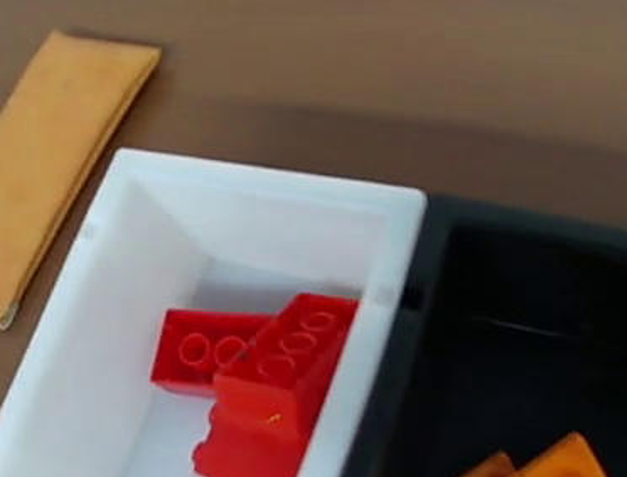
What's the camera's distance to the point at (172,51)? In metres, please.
It's 0.390 metres away.

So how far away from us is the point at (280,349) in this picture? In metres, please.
0.242 metres, roughly.

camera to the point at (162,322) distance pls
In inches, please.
It's roughly 11.4 inches from the lens.

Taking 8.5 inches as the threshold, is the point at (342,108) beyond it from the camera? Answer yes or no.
Yes.

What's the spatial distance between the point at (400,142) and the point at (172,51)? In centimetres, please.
About 15.2 centimetres apart.

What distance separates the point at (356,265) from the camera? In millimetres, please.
258 millimetres or so.

